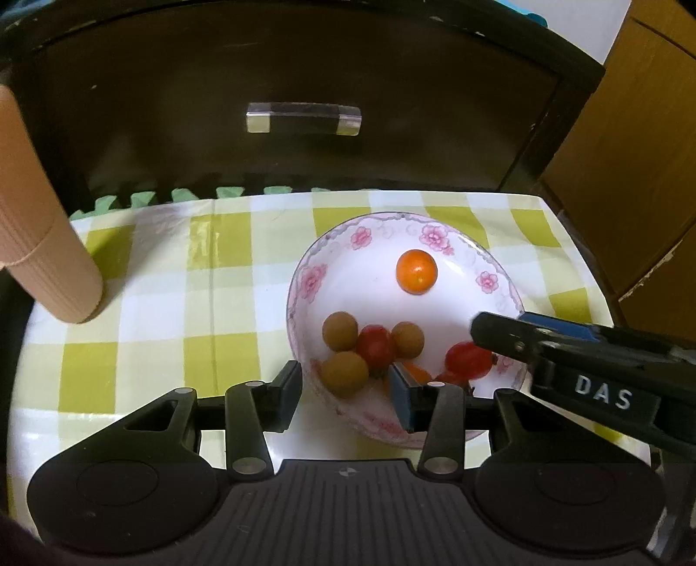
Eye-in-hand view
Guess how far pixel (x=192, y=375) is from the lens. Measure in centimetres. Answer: 20.2
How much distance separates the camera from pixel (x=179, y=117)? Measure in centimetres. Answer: 21.3
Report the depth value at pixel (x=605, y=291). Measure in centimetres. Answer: 60.3
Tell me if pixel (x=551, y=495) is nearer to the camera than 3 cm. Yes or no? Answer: no
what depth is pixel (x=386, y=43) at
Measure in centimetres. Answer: 18.8
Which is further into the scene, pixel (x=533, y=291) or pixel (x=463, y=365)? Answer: pixel (x=533, y=291)
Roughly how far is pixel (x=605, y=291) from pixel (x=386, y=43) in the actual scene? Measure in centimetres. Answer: 74.7
